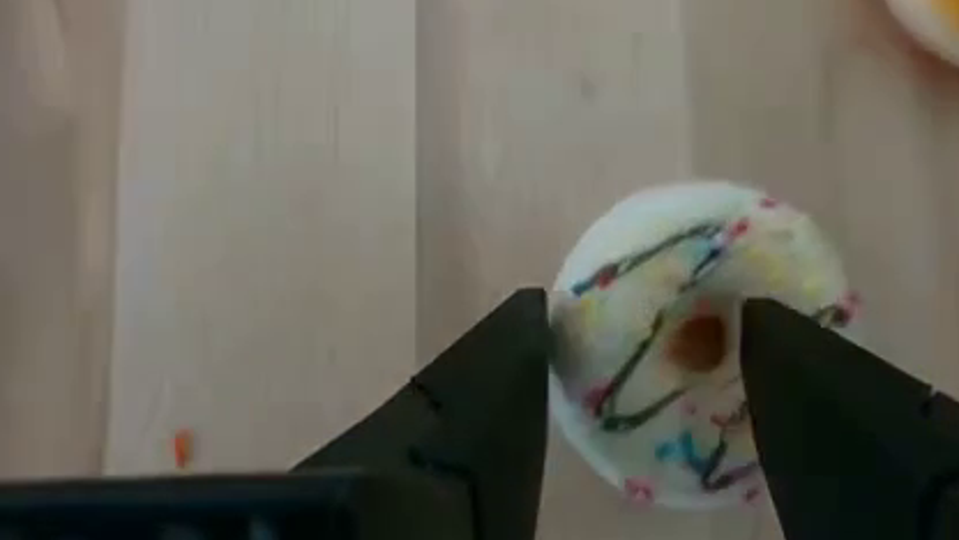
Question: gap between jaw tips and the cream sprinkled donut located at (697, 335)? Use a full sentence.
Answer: The distance from the fingertips to the cream sprinkled donut located at (697, 335) is 0.8 cm.

